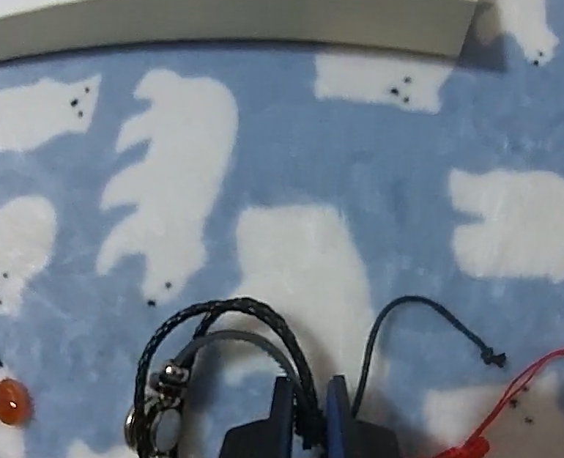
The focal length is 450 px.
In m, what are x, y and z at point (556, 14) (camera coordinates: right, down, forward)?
(0.131, -0.109, 0.172)

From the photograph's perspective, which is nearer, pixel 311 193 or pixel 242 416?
pixel 242 416

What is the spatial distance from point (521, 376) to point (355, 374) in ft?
0.183

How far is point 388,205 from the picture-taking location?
150 millimetres

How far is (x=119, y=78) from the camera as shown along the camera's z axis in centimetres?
18.3

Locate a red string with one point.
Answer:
[526,377]

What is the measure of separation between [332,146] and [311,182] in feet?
0.052

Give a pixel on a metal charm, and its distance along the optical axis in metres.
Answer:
[173, 375], 0.129 metres

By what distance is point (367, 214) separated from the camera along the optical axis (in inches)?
5.91

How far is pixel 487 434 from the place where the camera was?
121mm

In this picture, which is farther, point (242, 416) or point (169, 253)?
point (169, 253)

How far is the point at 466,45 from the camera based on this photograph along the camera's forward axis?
170mm

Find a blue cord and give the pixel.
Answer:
(415, 299)

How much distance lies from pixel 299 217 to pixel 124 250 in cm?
6.4

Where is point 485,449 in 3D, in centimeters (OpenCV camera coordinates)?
(6.0, 6.5, 11.3)

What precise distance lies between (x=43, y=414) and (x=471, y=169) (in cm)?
18.0

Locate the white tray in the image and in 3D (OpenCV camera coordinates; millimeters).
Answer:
(189,25), at (-39, -85, 172)

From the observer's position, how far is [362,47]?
174 mm

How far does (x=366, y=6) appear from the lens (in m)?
0.149

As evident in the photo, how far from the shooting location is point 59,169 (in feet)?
0.562

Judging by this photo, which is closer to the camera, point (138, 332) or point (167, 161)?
point (138, 332)
